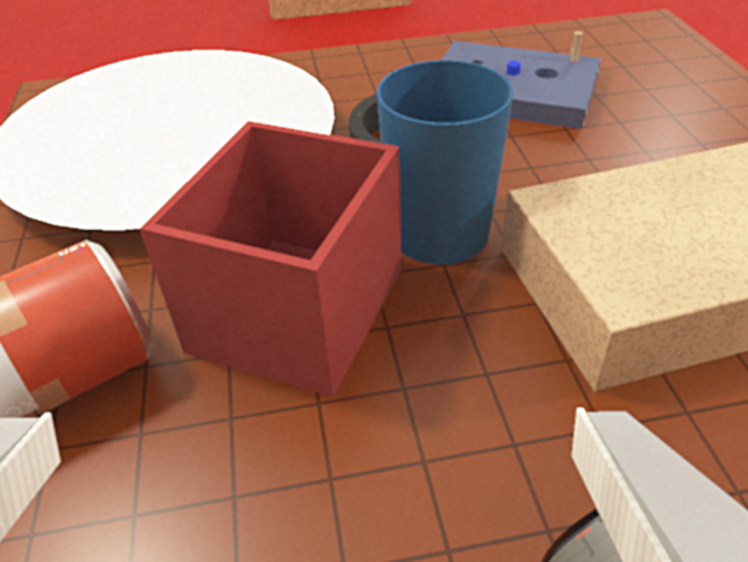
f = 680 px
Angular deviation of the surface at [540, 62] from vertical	88 deg
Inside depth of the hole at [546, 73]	0.7 centimeters
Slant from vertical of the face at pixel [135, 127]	90 deg
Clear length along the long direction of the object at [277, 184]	8.9 centimeters
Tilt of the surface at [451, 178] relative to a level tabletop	87 deg
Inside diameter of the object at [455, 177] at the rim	6.8 centimeters
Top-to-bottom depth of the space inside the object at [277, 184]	7.9 centimeters
